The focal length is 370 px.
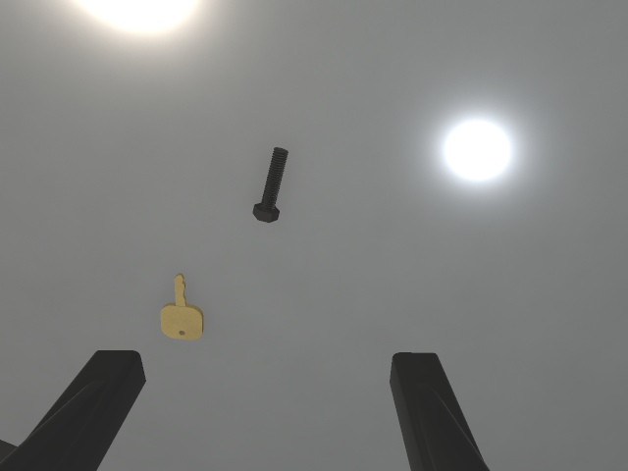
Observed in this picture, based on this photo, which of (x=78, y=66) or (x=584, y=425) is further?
(x=584, y=425)

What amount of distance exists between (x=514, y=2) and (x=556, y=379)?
24.2cm

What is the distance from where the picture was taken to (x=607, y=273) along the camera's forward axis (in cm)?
22.4

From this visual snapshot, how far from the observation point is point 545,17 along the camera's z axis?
0.17m

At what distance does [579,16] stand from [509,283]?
142 millimetres

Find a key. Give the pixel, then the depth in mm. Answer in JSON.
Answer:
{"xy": [182, 315], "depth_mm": 239}

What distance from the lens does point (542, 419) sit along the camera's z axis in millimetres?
280

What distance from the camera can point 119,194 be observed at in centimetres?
20.7

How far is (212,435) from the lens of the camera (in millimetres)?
294

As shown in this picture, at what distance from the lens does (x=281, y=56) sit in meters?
0.17

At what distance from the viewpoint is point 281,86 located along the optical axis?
0.18 m

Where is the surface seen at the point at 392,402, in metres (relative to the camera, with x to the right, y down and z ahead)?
(0.058, 0.125, 0.275)

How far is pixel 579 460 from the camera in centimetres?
30.0

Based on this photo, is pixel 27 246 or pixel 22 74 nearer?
pixel 22 74

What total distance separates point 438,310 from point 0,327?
0.29 m

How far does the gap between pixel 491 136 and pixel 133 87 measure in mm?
182

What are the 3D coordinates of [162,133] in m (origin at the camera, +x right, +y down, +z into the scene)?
(-0.079, -0.053, 0.192)

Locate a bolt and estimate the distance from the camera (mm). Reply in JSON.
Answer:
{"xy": [271, 188], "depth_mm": 194}
